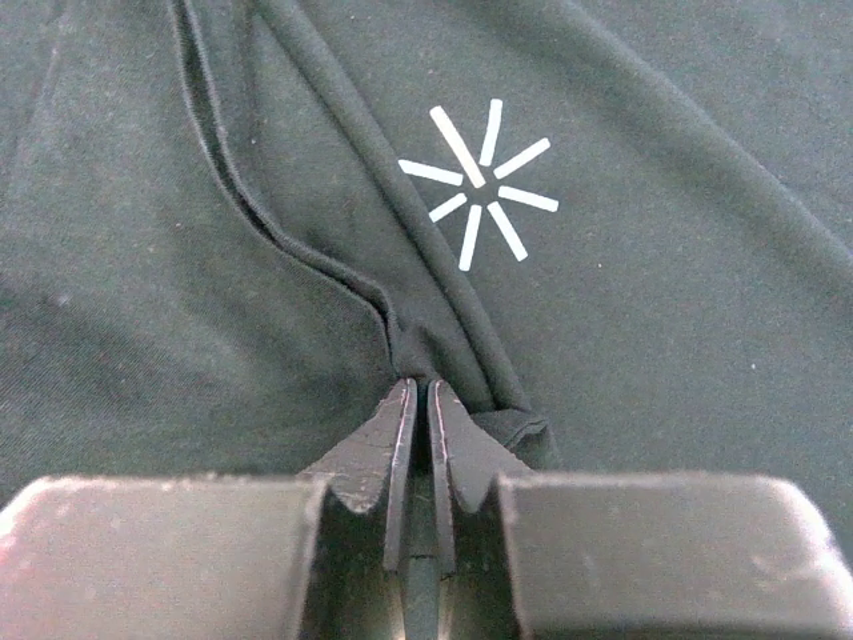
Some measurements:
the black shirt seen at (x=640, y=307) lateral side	right
